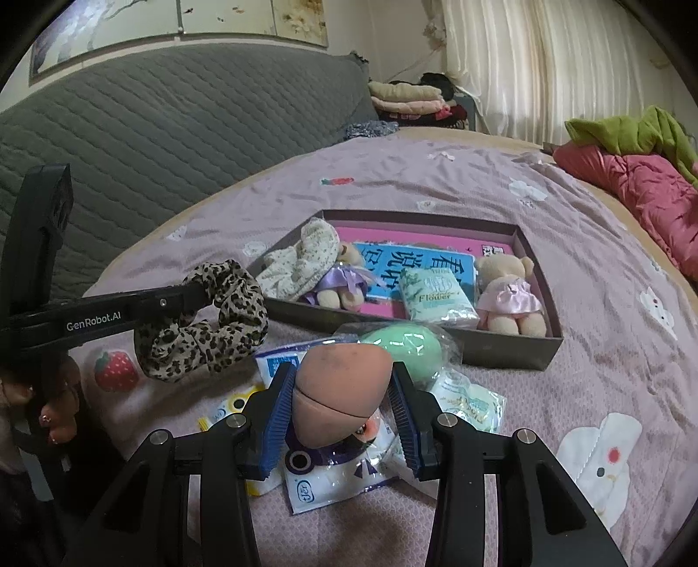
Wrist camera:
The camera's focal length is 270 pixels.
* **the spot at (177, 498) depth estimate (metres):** 0.05
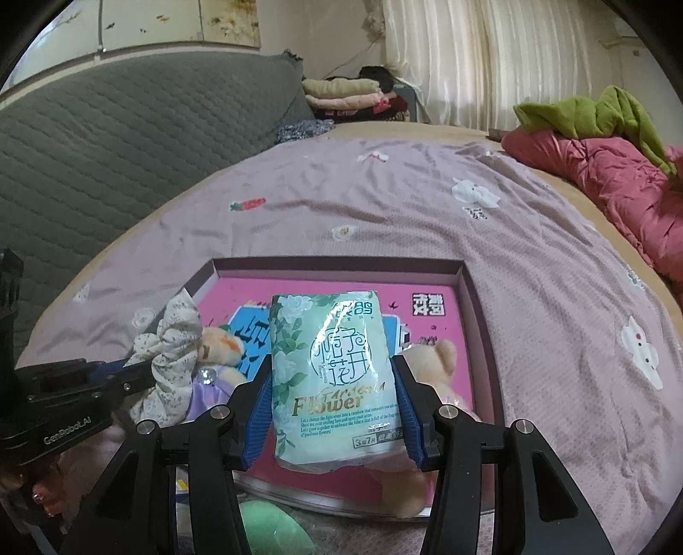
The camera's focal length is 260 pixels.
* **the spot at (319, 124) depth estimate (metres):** 1.22
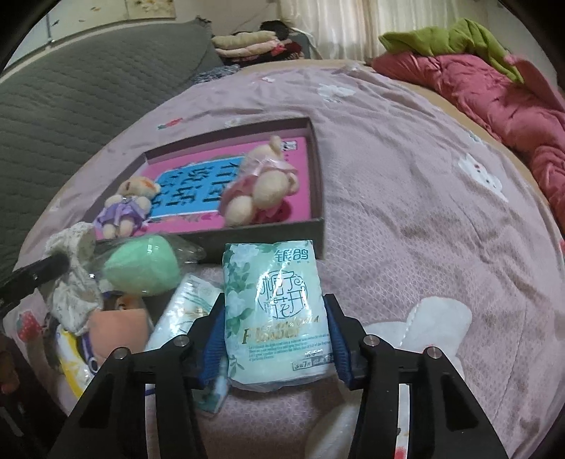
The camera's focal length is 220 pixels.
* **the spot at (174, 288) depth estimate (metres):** 0.13
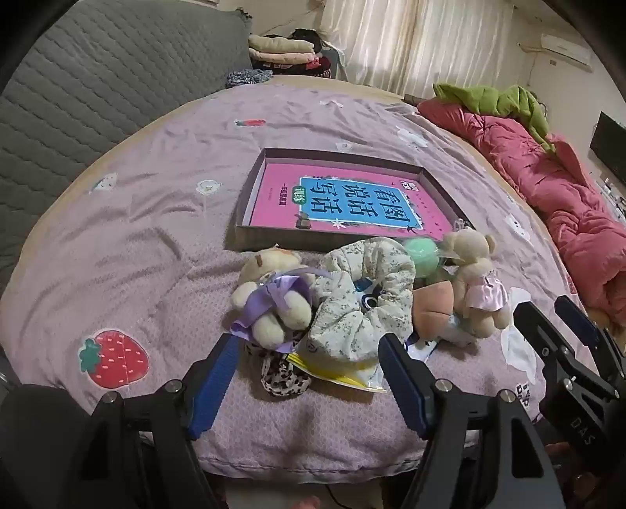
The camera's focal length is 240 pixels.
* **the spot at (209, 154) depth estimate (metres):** 0.38
